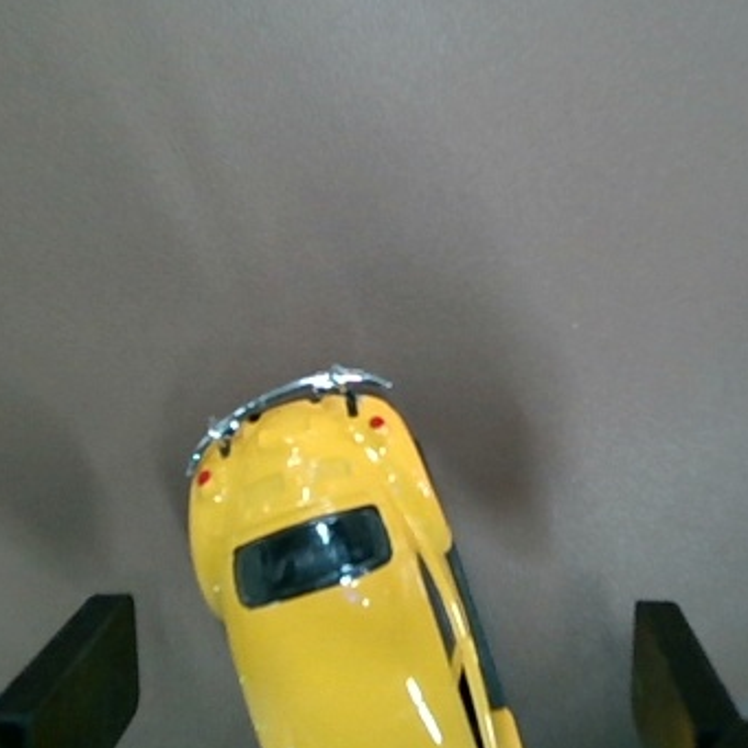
Q: State the lateral offset of the car at <345, 637> with respect to the gripper tips. In inches, please.
A: left by 0.3in
Q: what depth is the car at <345, 637> at
In inches, please.
A: 5.6in
